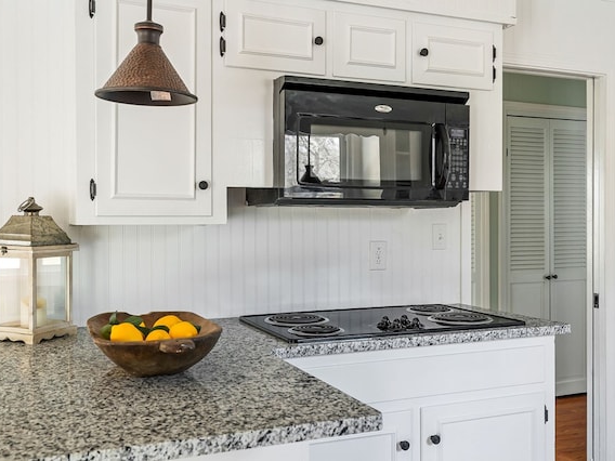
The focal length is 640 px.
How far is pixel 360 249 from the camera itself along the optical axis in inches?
111

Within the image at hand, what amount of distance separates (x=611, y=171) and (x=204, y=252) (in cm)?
217

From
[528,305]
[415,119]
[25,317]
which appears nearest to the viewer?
[25,317]

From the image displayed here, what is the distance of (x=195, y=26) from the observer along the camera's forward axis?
225cm

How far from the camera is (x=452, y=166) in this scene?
100 inches

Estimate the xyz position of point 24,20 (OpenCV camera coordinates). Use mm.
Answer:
(-1019, -758, 2295)

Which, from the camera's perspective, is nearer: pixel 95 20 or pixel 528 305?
pixel 95 20

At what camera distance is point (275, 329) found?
2264mm

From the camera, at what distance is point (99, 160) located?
212 centimetres

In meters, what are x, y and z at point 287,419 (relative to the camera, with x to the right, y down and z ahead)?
(-0.04, 0.37, 1.26)

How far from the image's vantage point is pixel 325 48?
2.44 meters

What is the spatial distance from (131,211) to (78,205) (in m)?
0.17

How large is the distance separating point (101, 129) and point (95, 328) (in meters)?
0.76

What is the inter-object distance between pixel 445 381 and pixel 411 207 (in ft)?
2.44

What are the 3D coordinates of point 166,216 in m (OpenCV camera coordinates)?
(-0.49, -0.05, 2.22)

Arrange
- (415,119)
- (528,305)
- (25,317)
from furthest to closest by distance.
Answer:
1. (528,305)
2. (415,119)
3. (25,317)

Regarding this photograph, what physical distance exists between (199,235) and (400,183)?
813 millimetres

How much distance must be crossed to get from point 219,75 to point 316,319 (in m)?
0.98

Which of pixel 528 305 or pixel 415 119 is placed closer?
pixel 415 119

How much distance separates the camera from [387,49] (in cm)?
254

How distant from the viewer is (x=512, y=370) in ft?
7.98

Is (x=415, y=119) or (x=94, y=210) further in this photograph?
(x=415, y=119)

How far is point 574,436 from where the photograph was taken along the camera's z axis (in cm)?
395
